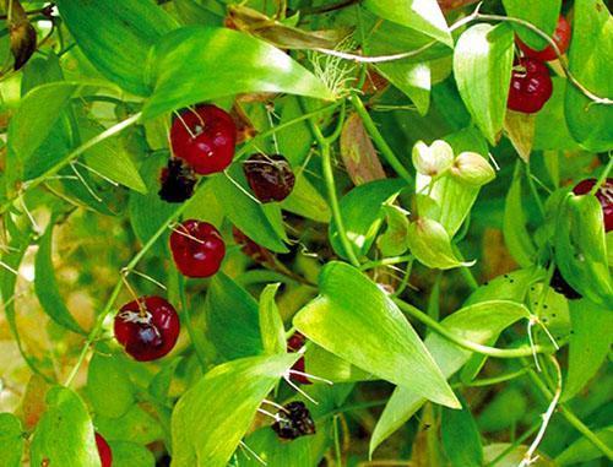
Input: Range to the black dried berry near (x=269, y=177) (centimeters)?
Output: 24.5 centimeters.
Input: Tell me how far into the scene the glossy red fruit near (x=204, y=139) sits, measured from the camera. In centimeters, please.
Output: 23.2 centimeters.
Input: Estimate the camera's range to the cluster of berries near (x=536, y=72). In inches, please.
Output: 10.0 inches.
